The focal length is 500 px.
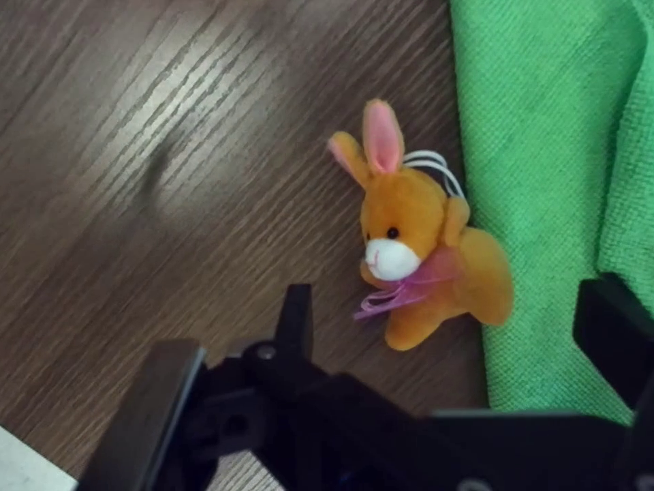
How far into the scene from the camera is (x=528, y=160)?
174 mm

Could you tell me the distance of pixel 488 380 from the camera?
20.0 cm

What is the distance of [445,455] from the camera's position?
7.5cm

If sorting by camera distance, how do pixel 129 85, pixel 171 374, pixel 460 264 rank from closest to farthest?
pixel 171 374 → pixel 460 264 → pixel 129 85

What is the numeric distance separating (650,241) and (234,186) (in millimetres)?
151

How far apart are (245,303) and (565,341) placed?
12.8 centimetres

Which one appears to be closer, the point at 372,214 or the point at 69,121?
the point at 372,214

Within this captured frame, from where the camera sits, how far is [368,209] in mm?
175

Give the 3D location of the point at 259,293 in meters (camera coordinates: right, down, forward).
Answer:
(-0.027, 0.019, 0.204)

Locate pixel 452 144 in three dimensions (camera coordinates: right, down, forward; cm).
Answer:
(4.7, -3.7, 18.3)

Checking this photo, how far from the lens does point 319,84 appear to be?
7.18 inches

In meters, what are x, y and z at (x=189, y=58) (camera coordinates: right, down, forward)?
(-0.049, -0.067, 0.184)

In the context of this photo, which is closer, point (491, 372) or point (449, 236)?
point (449, 236)

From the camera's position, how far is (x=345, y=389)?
3.66 inches

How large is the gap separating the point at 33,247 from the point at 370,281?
0.443ft

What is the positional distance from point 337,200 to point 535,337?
0.093 metres

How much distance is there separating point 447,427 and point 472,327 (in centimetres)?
11.9

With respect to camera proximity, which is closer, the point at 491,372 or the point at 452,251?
the point at 452,251

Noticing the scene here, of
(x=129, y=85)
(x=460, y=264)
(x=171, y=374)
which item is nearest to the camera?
(x=171, y=374)

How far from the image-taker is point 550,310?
0.611ft

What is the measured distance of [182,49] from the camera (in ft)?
0.603

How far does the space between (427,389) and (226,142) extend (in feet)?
0.422

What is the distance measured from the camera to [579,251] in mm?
181
